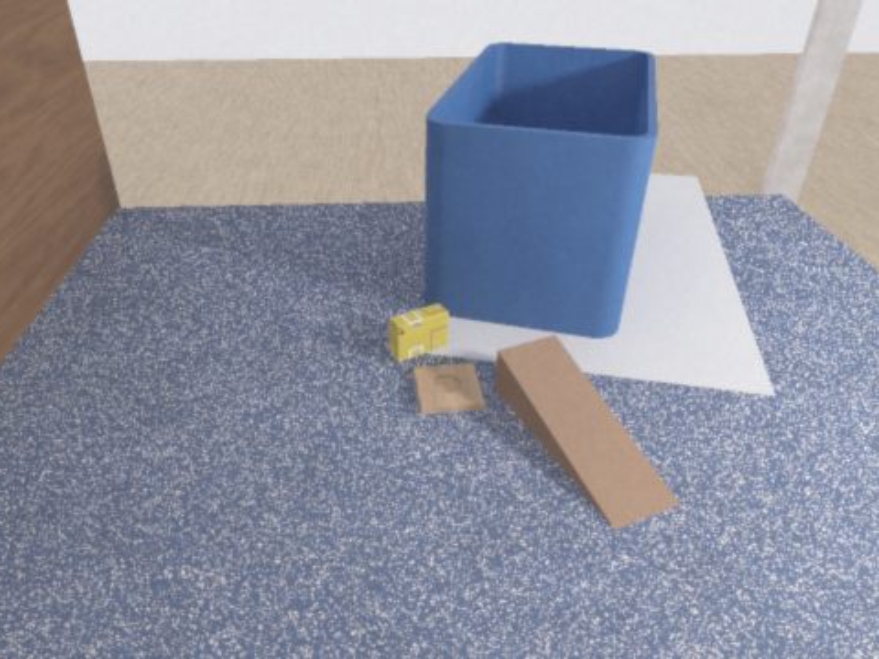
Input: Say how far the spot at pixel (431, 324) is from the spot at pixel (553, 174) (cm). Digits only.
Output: 18.6
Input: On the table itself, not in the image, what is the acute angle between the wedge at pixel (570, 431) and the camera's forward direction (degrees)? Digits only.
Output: 26
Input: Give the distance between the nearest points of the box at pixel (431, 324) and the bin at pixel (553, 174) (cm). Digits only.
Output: 4.1
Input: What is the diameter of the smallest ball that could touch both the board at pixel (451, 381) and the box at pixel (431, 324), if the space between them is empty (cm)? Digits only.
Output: 2.2
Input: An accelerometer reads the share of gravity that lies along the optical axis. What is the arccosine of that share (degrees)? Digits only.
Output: 56
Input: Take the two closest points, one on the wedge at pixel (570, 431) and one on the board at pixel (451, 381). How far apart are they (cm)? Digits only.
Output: 1.5
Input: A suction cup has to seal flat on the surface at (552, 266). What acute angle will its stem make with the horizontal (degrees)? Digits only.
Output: 0
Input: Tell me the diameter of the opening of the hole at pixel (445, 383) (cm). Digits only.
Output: 3.0
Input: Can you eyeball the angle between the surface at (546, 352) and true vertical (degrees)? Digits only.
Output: 76
